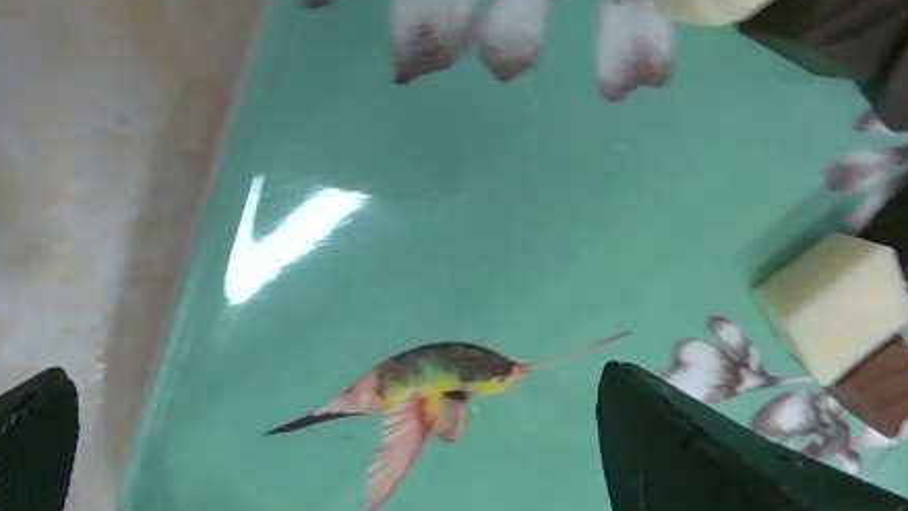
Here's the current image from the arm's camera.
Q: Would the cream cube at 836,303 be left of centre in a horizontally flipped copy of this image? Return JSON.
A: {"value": "yes"}
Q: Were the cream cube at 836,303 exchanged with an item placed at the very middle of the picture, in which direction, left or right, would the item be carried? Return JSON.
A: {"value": "right"}
